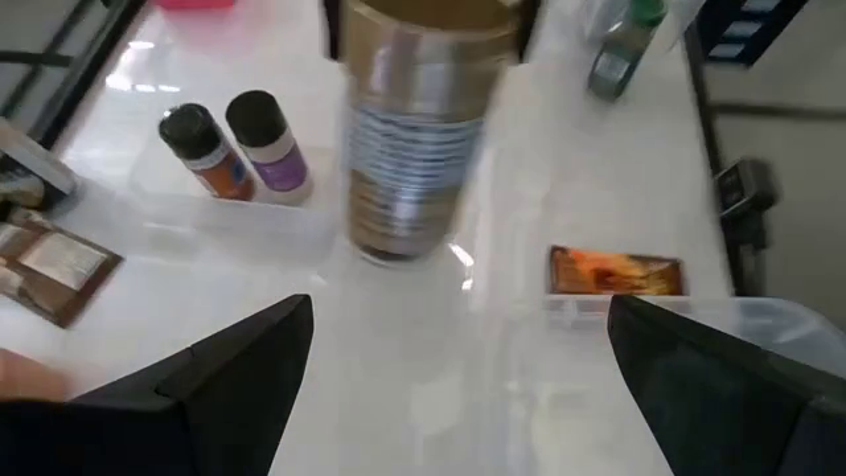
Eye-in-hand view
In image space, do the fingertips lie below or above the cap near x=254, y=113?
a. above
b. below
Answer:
b
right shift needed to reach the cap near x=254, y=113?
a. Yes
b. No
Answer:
b
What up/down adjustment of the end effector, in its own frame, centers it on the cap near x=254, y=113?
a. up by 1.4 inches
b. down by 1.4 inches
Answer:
a
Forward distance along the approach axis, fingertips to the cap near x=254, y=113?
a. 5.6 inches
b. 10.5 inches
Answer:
b
